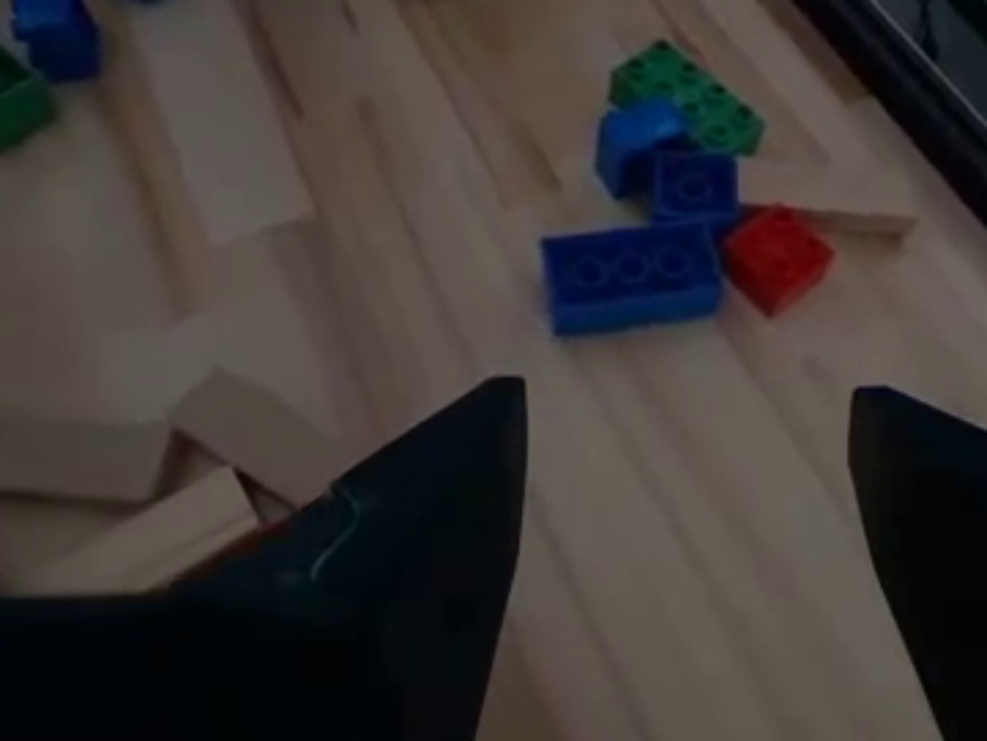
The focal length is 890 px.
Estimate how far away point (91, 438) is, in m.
0.292
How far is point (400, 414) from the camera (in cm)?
31.8
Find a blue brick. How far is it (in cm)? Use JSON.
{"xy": [635, 277], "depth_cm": 32.9}
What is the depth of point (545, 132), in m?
0.390
